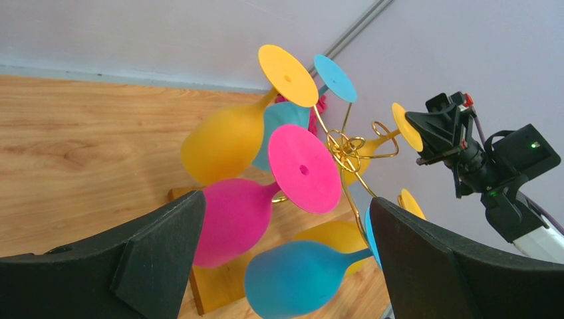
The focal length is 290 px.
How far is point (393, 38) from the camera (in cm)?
82.6
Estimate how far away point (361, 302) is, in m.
0.69
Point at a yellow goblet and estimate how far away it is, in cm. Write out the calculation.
Position in the image: (220, 147)
Opposite edges: (200, 182), (299, 62)
Size in the image = √((299 − 200)² + (182 − 62)²) = 156 px
Real size ≈ 18.1 cm
Depth = focal length × real size ÷ size in the image = 290 × 18.1 ÷ 156 = 33.6 cm
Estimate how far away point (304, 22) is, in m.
0.75
